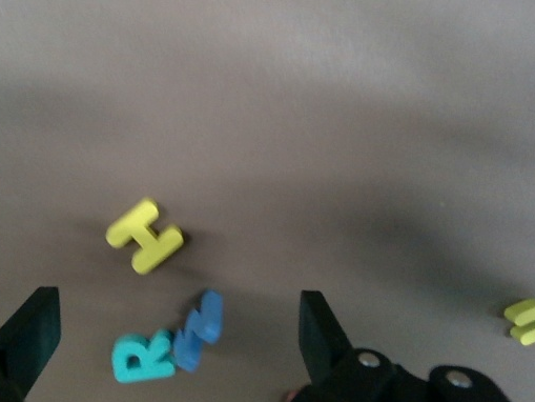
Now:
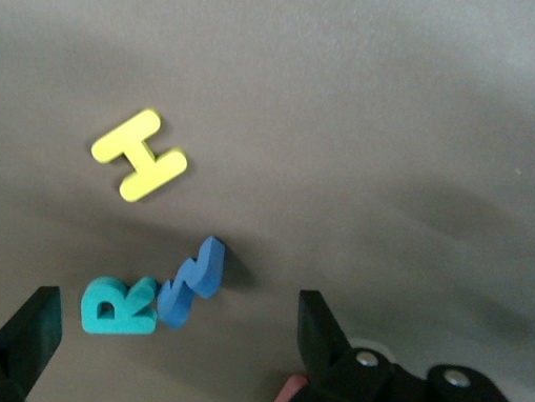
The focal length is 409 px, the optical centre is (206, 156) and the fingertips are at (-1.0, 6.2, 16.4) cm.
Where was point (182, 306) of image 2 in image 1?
[194, 351]
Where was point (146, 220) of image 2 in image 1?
[157, 287]
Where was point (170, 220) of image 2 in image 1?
[176, 283]
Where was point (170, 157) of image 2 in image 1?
[169, 234]
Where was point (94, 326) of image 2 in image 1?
[124, 376]
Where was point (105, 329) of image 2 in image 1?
[134, 377]
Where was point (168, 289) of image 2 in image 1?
[181, 338]
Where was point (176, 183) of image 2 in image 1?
[176, 255]
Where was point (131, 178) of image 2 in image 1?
[139, 254]
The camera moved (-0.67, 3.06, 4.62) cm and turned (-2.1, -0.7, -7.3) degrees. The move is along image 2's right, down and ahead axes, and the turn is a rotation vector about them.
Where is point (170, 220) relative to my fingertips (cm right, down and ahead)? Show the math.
In image 1: (176, 283)
Lens distortion: small
Without the rotation = (176, 283) rotated by (2.1, 0.7, 7.3) degrees = (167, 262)
Disparity in y = 262 - 220 = 42 px
Pixels from centre = 262 - 156 = 106 px
Depth = (focal length · move down - pixels from centre · move ahead) / disparity = (409 · 3.06 - 106 · 4.62) / 42 = (1251.54 - 489.72) / 42 = 761.82 / 42 = 18.1 cm
Right of the camera = (x - centre x) · depth / focal length = (170 - 206) · 18.1 / 409 = -1.6 cm
Down from the camera = (y - centre y) · depth / focal length = (220 - 156) · 18.1 / 409 = 2.8 cm
Offset = (right, down, depth) - fingertips = (-1.6, 2.8, 18.1) - (-1.0, 6.2, 16.4) = (-0.6, -3.4, 1.7) cm
Between the fingers? no
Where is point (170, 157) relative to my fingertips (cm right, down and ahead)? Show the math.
In image 1: (169, 234)
Lens distortion: small
Without the rotation = (169, 234) rotated by (2.1, 0.7, 7.3) degrees = (166, 214)
Disparity in y = 214 - 157 = 57 px
Pixels from centre = 214 - 156 = 58 px
Depth = (focal length · move down - pixels from centre · move ahead) / disparity = (409 · 3.06 - 58 · 4.62) / 57 = (1251.54 - 267.96) / 57 = 983.58 / 57 = 17.3 cm
Right of the camera = (x - centre x) · depth / focal length = (170 - 206) · 17.3 / 409 = -1.5 cm
Down from the camera = (y - centre y) · depth / focal length = (157 - 156) · 17.3 / 409 = 0.0 cm
Offset = (right, down, depth) - fingertips = (-1.5, 0.0, 17.3) - (-1.0, 6.2, 16.4) = (-0.5, -6.2, 0.9) cm
Between the fingers? no
